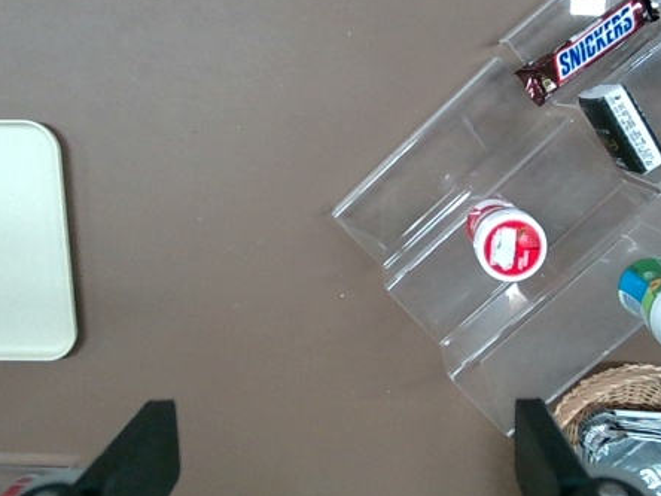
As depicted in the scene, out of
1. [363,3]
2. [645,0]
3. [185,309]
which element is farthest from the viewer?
[185,309]

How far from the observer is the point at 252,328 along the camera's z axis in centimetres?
66.1

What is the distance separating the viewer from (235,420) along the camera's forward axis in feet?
2.256

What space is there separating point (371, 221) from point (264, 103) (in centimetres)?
16.3

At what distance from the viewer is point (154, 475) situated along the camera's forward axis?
133mm

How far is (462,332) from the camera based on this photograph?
1.841 ft

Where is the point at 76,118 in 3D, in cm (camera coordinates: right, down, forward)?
(-25.8, -13.4, 62.7)

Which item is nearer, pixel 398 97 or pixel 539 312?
pixel 539 312

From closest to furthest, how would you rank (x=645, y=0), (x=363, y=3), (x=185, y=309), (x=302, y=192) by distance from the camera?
1. (x=645, y=0)
2. (x=363, y=3)
3. (x=302, y=192)
4. (x=185, y=309)

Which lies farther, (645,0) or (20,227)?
(20,227)

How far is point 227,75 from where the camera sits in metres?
0.598

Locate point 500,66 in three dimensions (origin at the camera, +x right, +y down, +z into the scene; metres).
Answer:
(0.169, -0.181, 0.563)

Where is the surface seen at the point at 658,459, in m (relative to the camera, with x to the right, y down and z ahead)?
(0.325, 0.210, 0.579)

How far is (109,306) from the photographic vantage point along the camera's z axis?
672 mm

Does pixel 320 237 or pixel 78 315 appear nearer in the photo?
pixel 320 237

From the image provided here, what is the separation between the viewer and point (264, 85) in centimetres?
59.7

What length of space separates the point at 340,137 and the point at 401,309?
0.194 metres

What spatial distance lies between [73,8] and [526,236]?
0.495 meters

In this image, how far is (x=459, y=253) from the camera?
58.1 cm

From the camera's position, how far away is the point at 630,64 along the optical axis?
1.735ft

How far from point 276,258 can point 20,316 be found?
28.5 cm

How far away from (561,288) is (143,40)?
46.8 cm

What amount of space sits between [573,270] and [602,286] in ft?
0.095
